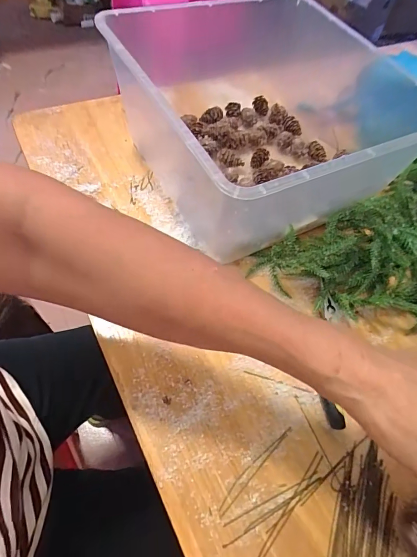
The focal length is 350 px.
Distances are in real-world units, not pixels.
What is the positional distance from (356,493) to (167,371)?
194mm

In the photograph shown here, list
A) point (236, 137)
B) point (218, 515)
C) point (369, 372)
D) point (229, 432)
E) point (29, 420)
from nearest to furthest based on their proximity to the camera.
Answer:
1. point (369, 372)
2. point (218, 515)
3. point (229, 432)
4. point (29, 420)
5. point (236, 137)

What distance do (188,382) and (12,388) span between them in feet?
0.71

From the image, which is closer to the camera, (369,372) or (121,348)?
(369,372)

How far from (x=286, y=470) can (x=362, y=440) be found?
79mm

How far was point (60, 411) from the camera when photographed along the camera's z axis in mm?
553

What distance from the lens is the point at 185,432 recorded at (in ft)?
1.02

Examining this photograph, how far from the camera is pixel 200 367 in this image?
343mm

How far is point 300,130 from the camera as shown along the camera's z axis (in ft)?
1.75

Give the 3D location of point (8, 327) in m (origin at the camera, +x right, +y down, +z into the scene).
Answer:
(-0.377, 0.092, 0.662)

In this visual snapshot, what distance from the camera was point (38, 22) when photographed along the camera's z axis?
7.361 ft

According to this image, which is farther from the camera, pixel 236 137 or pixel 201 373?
pixel 236 137

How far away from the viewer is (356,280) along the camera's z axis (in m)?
0.39

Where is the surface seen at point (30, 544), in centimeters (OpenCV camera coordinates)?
(-16.9, 25.2, 33.4)

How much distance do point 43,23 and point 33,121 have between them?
2359 millimetres

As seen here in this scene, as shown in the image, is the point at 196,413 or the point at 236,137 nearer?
the point at 196,413

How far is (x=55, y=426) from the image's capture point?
55.8 cm

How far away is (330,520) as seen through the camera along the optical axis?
0.29 metres

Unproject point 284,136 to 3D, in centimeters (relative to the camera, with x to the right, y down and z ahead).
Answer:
(11.0, -20.5, 51.1)

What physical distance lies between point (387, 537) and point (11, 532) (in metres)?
0.29

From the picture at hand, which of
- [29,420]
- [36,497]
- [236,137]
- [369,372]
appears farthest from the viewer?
[236,137]

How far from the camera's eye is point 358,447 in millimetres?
320

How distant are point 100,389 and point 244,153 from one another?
16.66 inches
